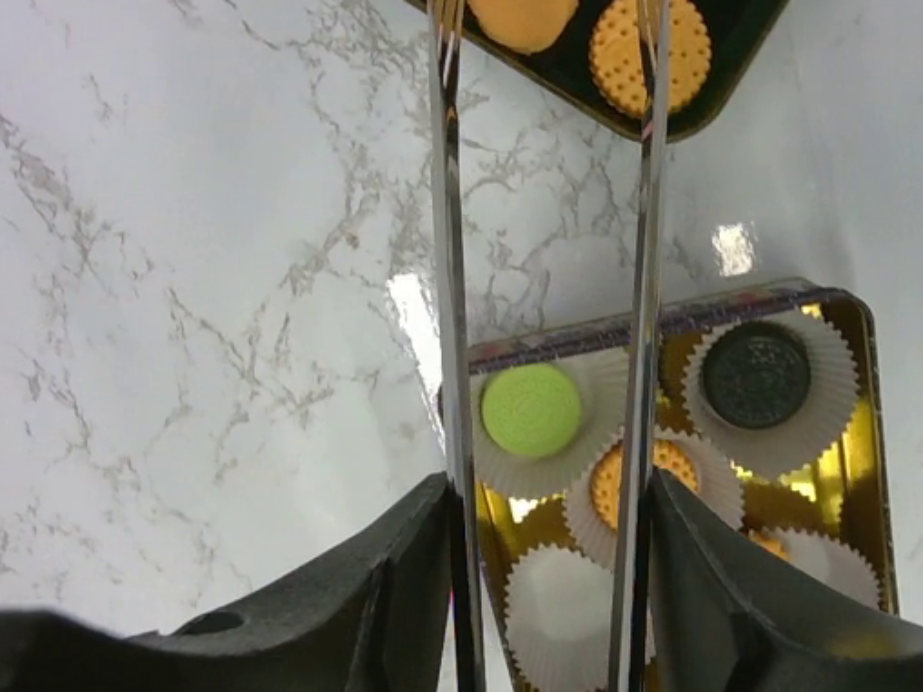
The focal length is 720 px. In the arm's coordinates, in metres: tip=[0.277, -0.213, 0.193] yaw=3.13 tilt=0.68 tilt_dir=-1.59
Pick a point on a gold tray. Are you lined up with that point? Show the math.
Gold tray: pixel (842, 485)
Spot straight below the gripper: (549, 365)
Gap right in the image ≈ 0.131 m
Gap up in the image ≈ -0.054 m
Image right, in the arm's axes = (cos(yaw), sin(yaw)) = (cos(3.13), sin(3.13)) = (-1.000, 0.012)
Image up, in the arm's axes = (-sin(yaw), cos(yaw)) = (-0.012, -1.000)
Move = gap right * image right + gap up * image up = 0.131 * (-1.000, 0.012) + (-0.054) * (-0.012, -1.000) = (-0.130, 0.056) m
New position = tip + move = (0.277, -0.213) + (-0.130, 0.056) = (0.147, -0.157) m
Length of the move = sqrt((-0.130)^2 + 0.056^2) = 0.142 m
Lined up (within 0.02 m)? 0.142 >= 0.02, so no
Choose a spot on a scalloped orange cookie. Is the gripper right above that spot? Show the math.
Scalloped orange cookie: pixel (615, 60)
Spot straight below the gripper: (549, 365)
Gap right in the image ≈ 0.028 m
Gap up in the image ≈ 0.122 m
Image right, in the arm's axes = (cos(yaw), sin(yaw)) = (cos(3.13), sin(3.13)) = (-1.000, 0.012)
Image up, in the arm's axes = (-sin(yaw), cos(yaw)) = (-0.012, -1.000)
Move = gap right * image right + gap up * image up = 0.028 * (-1.000, 0.012) + 0.122 * (-0.012, -1.000) = (-0.029, -0.122) m
New position = tip + move = (0.277, -0.213) + (-0.029, -0.122) = (0.248, -0.335) m
Length of the move = sqrt((-0.029)^2 + (-0.122)^2) = 0.125 m
Lined up (within 0.02 m)? 0.125 >= 0.02, so no
